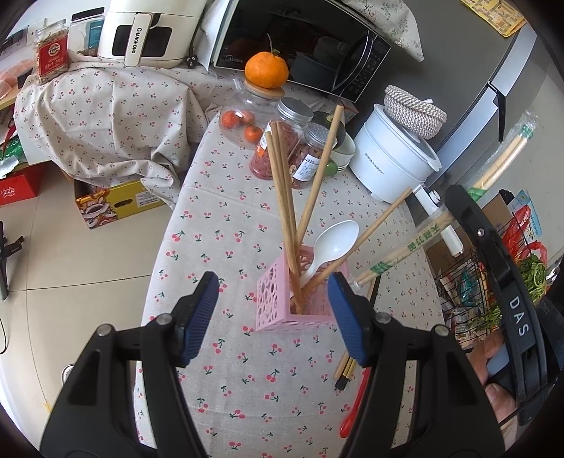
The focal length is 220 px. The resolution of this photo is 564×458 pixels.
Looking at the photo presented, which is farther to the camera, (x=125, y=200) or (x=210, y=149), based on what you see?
(x=125, y=200)

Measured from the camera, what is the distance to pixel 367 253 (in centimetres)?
39.3

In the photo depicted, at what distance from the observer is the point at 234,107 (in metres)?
0.39

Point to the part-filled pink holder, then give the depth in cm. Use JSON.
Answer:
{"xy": [282, 310], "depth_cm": 17.3}

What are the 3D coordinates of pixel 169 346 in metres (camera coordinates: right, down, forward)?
(-0.037, 0.045, 0.062)

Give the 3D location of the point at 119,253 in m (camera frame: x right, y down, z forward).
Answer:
(-0.431, 0.091, 0.496)

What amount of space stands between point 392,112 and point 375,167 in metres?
0.15

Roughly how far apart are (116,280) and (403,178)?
2.536 feet

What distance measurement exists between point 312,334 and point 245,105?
0.41m

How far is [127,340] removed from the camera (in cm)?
6.2

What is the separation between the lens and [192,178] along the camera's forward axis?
333mm

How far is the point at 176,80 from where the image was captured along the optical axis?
1.202ft

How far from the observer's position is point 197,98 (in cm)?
43.3

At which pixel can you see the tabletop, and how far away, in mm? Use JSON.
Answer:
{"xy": [219, 218], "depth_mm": 311}

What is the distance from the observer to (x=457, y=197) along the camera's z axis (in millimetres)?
105

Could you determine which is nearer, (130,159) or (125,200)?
(130,159)

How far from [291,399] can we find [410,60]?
3.177ft

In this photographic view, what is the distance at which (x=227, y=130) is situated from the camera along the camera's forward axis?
1.382ft

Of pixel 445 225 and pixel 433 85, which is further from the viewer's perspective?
pixel 433 85
